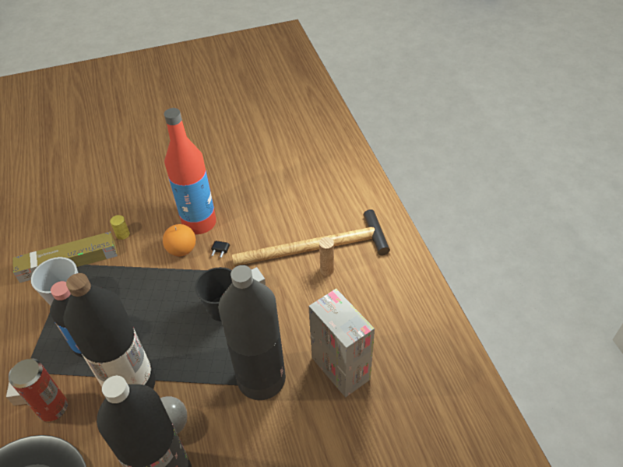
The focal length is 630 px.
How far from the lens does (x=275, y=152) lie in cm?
152.8

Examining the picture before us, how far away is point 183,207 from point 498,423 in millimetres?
734

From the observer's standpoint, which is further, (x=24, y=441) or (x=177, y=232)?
(x=177, y=232)

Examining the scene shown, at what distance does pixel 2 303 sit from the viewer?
1258 mm

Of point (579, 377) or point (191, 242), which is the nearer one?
point (191, 242)

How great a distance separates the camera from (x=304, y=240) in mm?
1342

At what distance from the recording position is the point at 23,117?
1.649 m

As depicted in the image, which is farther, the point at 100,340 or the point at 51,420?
the point at 51,420

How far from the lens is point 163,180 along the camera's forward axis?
1474mm

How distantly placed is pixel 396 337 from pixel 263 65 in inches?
37.01

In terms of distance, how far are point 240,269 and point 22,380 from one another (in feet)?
1.350

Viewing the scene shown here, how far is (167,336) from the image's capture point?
1192 mm

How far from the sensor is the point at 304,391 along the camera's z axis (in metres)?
1.112

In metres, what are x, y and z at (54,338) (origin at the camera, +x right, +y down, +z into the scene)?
(-0.491, 0.202, 1.197)

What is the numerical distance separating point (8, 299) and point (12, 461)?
0.354 m

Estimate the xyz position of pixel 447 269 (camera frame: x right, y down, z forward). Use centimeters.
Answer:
(46.8, 12.5, 215.4)

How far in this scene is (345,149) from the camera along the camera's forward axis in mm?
1526
